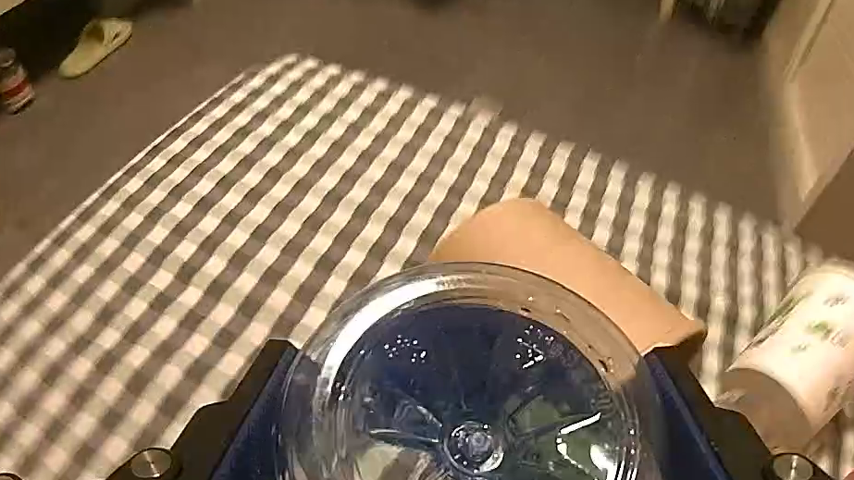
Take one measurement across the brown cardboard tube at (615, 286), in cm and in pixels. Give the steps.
Physical size: about 9.6 cm
Edges: (462, 221), (703, 324)
Size in pixels = sqrt((703 - 462)^2 + (324 - 221)^2) = 262 px
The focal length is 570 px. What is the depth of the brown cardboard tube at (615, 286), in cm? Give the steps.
Depth = focal length * physical size / size in pixels = 570 * 9.6 / 262 = 20.9 cm
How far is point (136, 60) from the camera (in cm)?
118.6
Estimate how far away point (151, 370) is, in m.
0.21
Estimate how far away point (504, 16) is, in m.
1.71
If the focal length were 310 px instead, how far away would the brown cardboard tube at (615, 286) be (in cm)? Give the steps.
Depth = focal length * physical size / size in pixels = 310 * 9.6 / 262 = 11.4 cm
